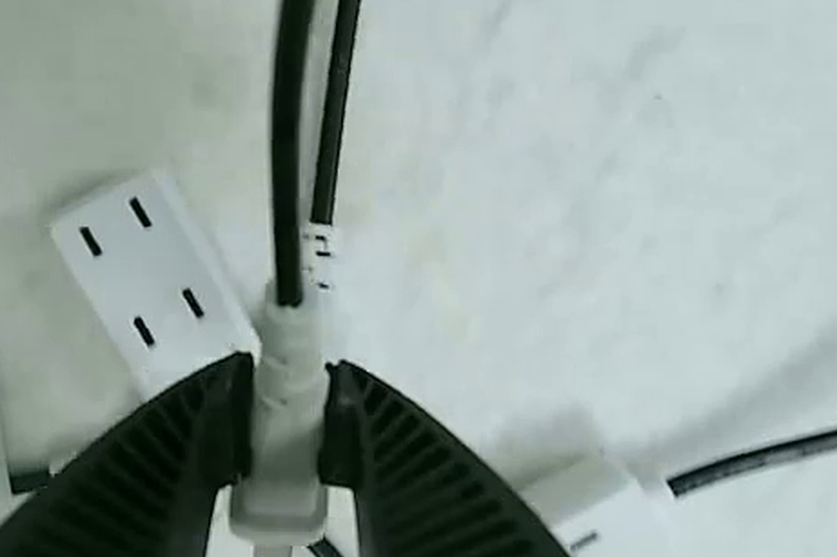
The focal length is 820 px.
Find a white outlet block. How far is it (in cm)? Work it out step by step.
Location: (142, 283)
Edge pixels: (96, 316), (211, 250)
Apparent size = √((211 − 96)² + (316 − 250)²) = 133 px
Real size ≈ 3.2 cm
Distance from the camera = focal length × real size / apparent size = 820 × 3.2 / 133 = 19.7 cm
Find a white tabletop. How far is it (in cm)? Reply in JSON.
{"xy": [636, 122], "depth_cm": 20.0}
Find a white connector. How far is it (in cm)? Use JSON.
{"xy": [598, 512], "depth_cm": 18.8}
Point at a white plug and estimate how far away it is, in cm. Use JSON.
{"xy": [276, 488], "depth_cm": 12.3}
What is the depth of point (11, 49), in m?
0.193
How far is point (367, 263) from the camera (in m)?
0.199
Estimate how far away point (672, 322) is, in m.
0.203
